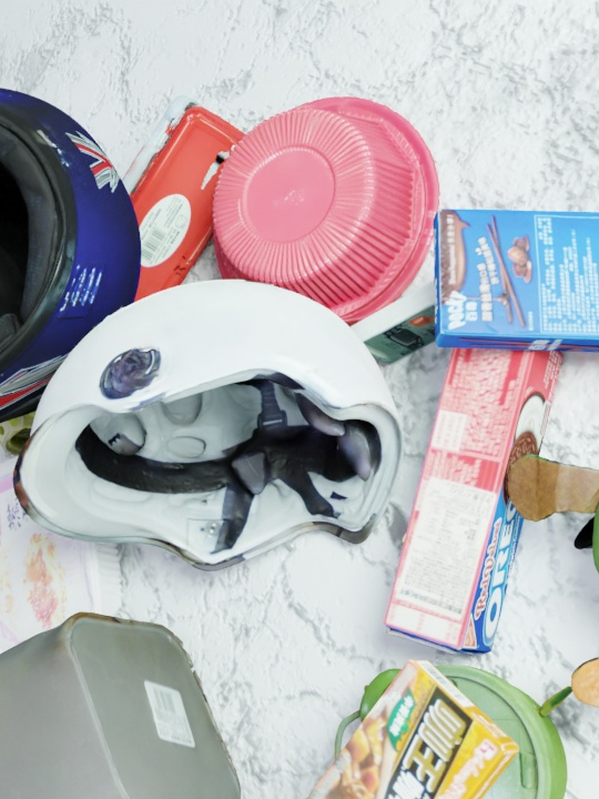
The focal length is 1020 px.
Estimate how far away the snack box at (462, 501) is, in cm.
65.9
